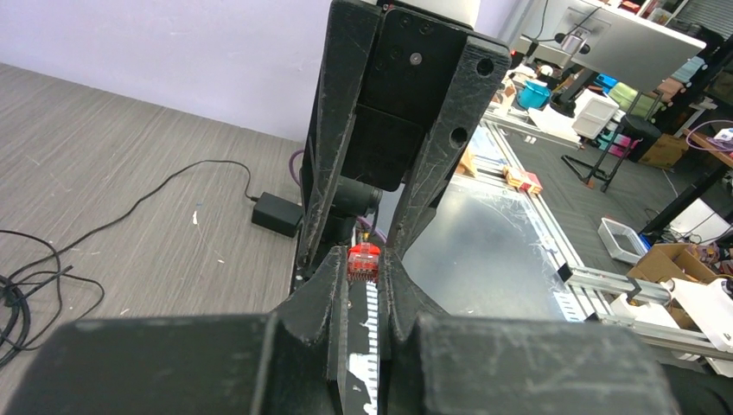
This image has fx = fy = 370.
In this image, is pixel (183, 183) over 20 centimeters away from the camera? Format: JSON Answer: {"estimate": true}
